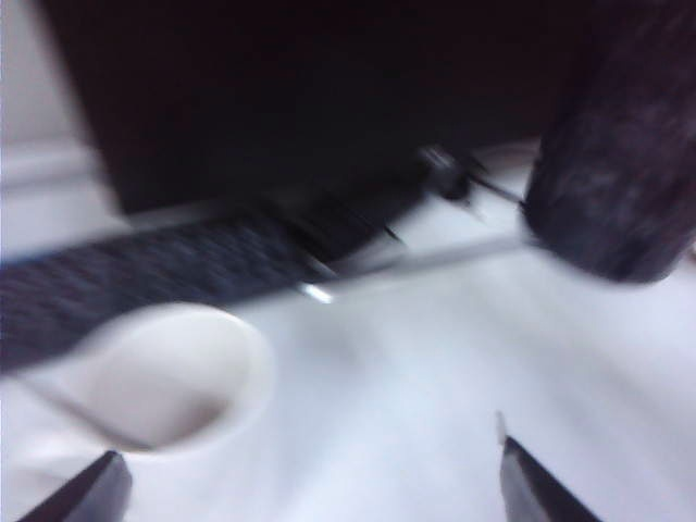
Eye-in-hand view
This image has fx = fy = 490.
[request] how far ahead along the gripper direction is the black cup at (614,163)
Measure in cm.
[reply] approx. 10.6 cm
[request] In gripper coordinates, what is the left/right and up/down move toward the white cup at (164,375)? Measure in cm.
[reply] 9.5 cm left, then 10.2 cm down
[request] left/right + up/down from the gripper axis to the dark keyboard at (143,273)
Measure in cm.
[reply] 17.6 cm left, then 13.3 cm down
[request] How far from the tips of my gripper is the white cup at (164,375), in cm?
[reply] approx. 19.6 cm
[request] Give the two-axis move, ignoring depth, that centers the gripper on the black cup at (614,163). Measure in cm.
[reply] 9.9 cm right, then 2.5 cm up
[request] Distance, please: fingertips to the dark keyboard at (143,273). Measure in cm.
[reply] approx. 37.0 cm
